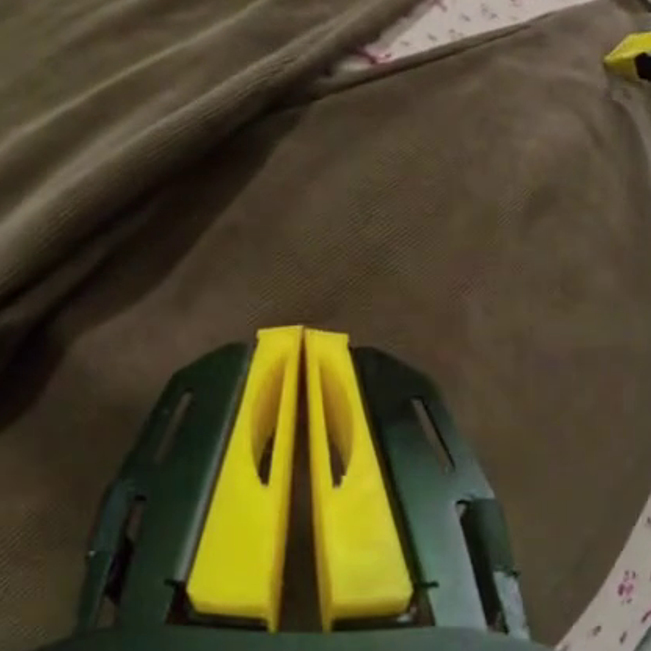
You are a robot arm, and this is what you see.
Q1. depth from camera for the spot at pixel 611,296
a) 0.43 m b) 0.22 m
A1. b

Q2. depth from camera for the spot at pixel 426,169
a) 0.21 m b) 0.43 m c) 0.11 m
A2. a

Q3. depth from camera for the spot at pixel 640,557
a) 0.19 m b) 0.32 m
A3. a

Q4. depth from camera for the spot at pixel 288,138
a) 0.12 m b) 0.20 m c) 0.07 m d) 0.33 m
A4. b

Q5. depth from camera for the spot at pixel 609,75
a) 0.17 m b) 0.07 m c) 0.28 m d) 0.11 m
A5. c

